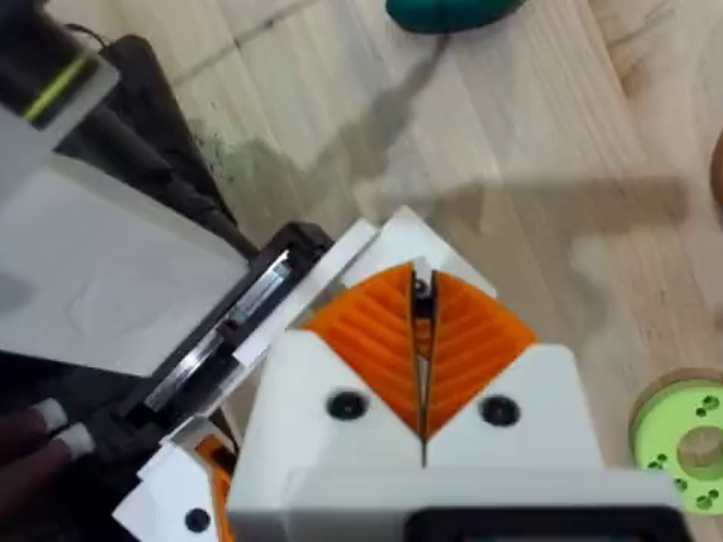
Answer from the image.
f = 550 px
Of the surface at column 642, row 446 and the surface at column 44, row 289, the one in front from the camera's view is the surface at column 44, row 289.
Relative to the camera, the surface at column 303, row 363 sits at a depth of 5 inches.
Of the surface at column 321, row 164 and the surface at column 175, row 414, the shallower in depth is the surface at column 175, row 414.
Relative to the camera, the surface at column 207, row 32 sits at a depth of 16 inches.
